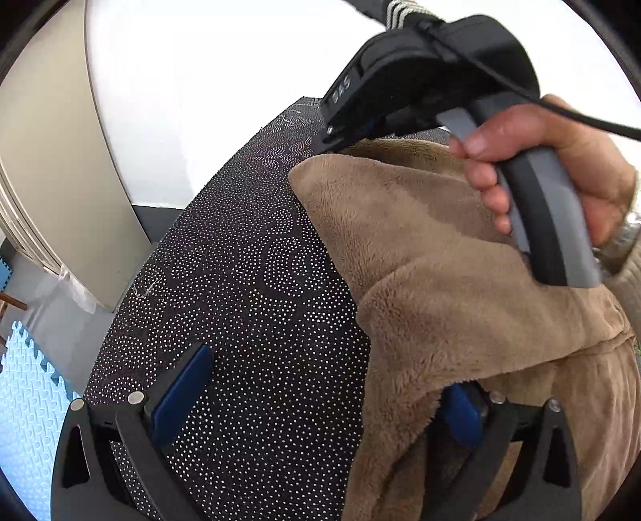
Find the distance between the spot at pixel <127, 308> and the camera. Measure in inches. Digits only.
4.5
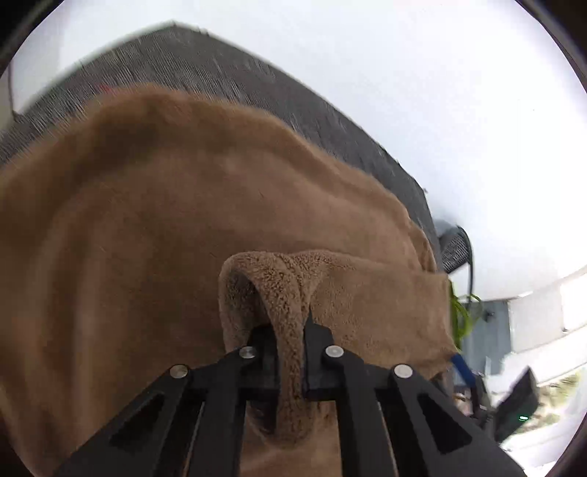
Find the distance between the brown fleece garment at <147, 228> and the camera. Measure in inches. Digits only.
4.3
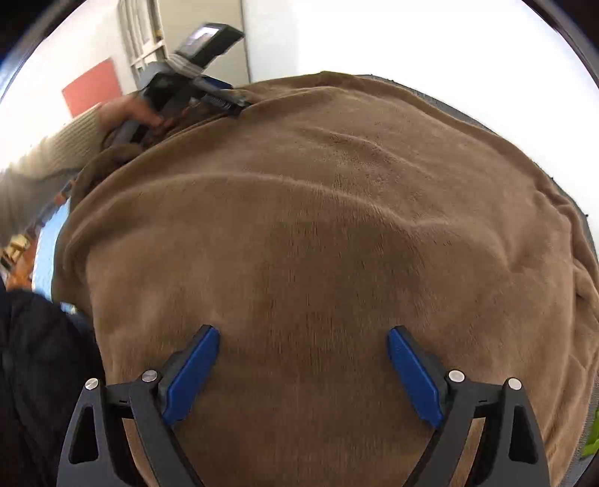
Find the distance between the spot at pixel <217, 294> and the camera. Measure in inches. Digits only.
4.5
